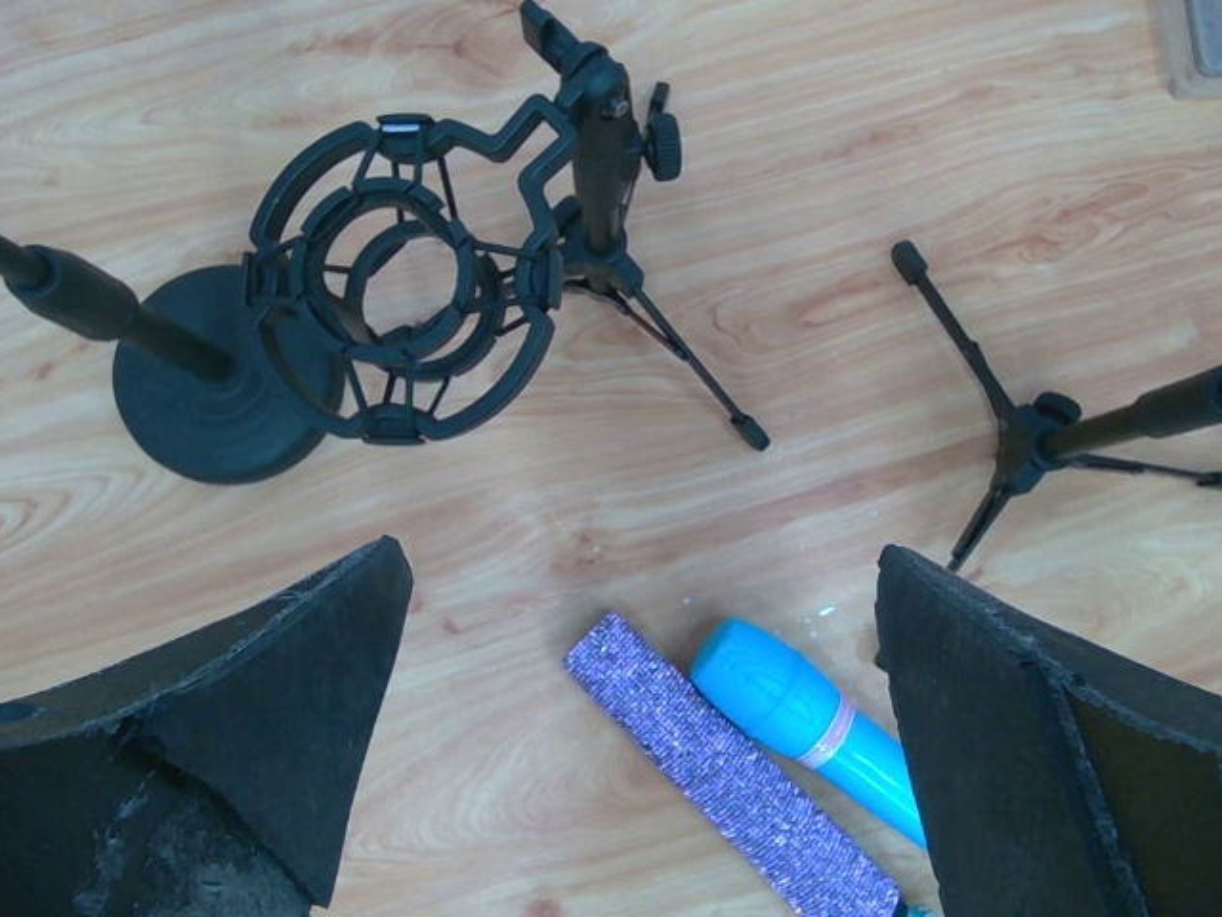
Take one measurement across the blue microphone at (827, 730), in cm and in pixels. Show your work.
Physical span: about 3.4 cm
Edges: (801, 761), (851, 703)
Span in the image = sqrt((851 - 801)^2 + (761 - 703)^2) = 77 px
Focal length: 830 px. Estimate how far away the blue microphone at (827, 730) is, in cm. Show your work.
Depth = focal length * physical span / span in the image = 830 * 3.4 / 77 = 36.6 cm
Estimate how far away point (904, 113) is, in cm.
44.5
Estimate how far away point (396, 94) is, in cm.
43.6
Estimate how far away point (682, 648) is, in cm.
40.8
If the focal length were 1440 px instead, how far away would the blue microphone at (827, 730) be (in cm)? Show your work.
Depth = focal length * physical span / span in the image = 1440 * 3.4 / 77 = 63.6 cm
